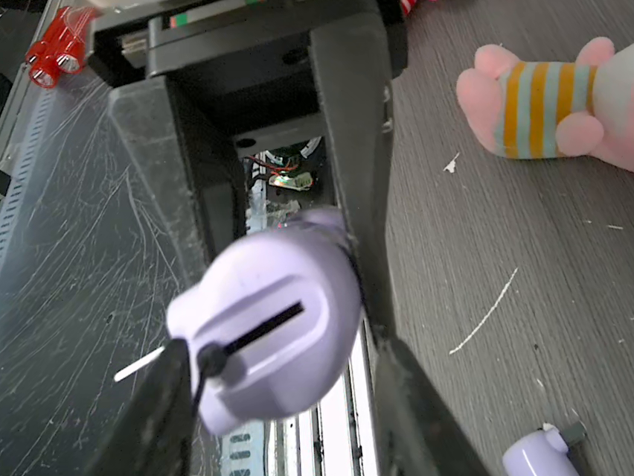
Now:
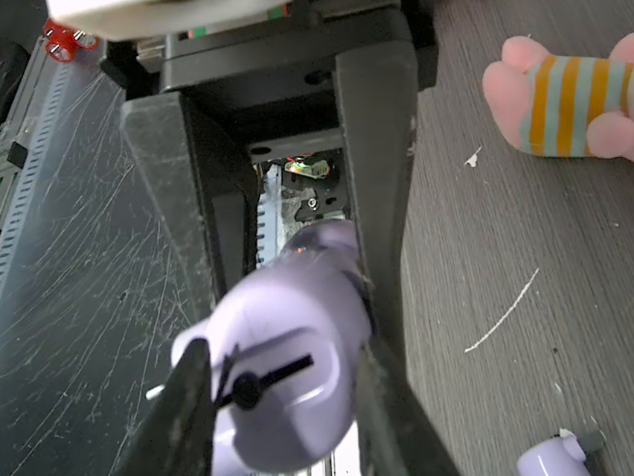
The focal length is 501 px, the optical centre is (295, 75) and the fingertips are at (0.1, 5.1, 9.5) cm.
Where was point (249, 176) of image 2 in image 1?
[236, 168]
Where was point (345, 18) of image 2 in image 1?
out of view
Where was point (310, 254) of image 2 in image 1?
[296, 226]
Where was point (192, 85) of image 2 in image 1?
[176, 69]
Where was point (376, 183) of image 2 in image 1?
[355, 147]
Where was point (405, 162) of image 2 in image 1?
[381, 135]
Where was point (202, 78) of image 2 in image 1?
[185, 62]
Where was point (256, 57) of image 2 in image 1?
[235, 40]
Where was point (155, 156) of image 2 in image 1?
[143, 137]
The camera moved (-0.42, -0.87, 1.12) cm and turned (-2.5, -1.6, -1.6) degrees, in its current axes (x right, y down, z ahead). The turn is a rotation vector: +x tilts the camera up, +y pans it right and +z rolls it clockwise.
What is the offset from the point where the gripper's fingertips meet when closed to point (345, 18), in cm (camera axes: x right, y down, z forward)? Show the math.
Same point in image 1: out of view, so can't triangulate
Depth ≈ 14.7 cm
Right of the camera = (x − centre x) × depth ÷ focal length = (345 − 295) × 14.7 ÷ 501 = 1.5 cm
Down from the camera = (y − centre y) × depth ÷ focal length = (18 − 75) × 14.7 ÷ 501 = -1.7 cm
Offset = (right, down, depth) − fingertips = (1.5, -1.7, 14.7) − (0.1, 5.1, 9.5) = (1.4, -6.8, 5.2) cm
Is that point where the fingertips would close? no
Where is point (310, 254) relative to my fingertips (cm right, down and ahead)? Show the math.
Same point in image 1: (296, 226)
Lens distortion: small
With the camera's turn undone = (296, 226) rotated by (2.5, 1.6, 1.6) degrees = (306, 203)
Disparity in y = 203 − 254 = -51 px
Pixels from centre = 203 − 75 = 128 px
Depth = (focal length × move down − pixels from centre × move ahead) ÷ disparity = (501 × (-0.87) − 128 × 1.12) ÷ (-51) = (-435.87 − 143.36) ÷ (-51) = -579.23 ÷ (-51) = 11.4 cm
Right of the camera ≈ 0.4 cm
Down from the camera ≈ 3.8 cm
Offset = (right, down, depth) − fingertips = (0.4, 3.8, 11.4) − (0.1, 5.1, 9.5) = (0.3, -1.3, 1.9) cm
Is that point where the fingertips would close? no
